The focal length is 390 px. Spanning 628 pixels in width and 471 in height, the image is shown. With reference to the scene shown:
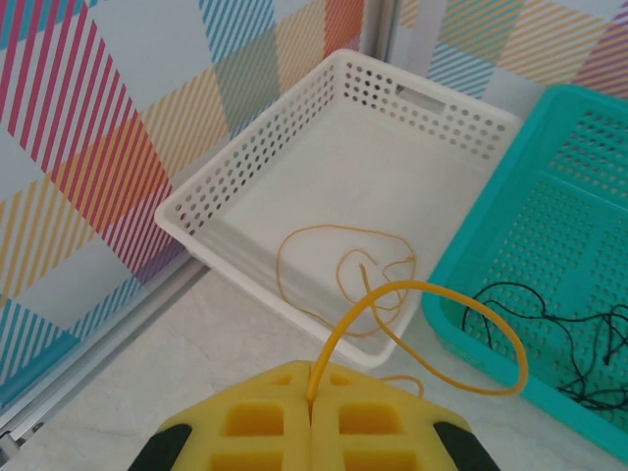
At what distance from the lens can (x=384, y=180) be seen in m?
0.484

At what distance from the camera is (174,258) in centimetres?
45.3

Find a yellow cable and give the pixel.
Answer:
(461, 299)

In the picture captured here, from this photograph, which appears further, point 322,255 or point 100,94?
point 322,255

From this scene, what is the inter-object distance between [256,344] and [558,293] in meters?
0.318

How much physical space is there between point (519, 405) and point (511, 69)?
1.295ft

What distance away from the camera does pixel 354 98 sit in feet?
1.780

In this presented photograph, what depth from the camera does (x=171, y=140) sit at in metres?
0.371

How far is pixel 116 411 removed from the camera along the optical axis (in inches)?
13.78

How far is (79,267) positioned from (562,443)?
0.467 m

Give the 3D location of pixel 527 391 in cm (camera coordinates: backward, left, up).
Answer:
(-25.8, -14.8, -10.4)

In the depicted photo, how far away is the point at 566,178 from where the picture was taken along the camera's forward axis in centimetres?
47.4

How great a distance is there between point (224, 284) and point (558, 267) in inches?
14.35

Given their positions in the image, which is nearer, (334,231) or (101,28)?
(101,28)

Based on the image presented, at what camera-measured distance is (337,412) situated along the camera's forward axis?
6.7 centimetres

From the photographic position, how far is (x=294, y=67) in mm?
464

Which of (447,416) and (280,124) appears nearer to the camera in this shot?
(447,416)

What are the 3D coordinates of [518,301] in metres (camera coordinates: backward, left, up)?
(-0.396, -0.218, -0.067)
